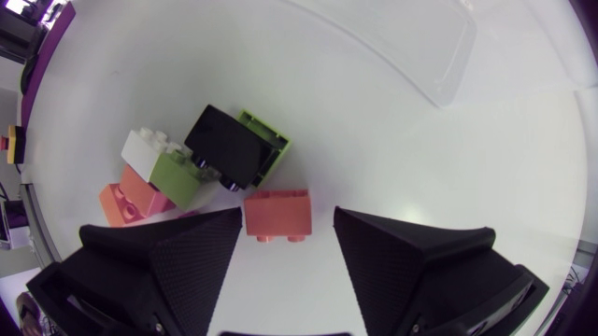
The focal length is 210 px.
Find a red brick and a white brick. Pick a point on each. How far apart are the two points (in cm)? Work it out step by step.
Red brick: at (277, 215), depth ≈ 10.7 cm
White brick: at (148, 147), depth ≈ 10.4 cm
Difference in the image plane ≈ 8.4 cm
Depth difference = 10.7 - 10.4 = 0.3 cm
Distance = √(difference in the image plane² + depth difference²) = √(8.4² + 0.3²) = 8.4 cm
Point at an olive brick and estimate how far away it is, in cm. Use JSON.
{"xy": [178, 177], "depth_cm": 10.1}
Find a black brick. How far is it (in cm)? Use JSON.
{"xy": [226, 147], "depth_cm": 7.6}
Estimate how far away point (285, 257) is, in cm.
12.6
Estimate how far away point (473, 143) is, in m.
0.118
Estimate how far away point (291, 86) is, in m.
0.131
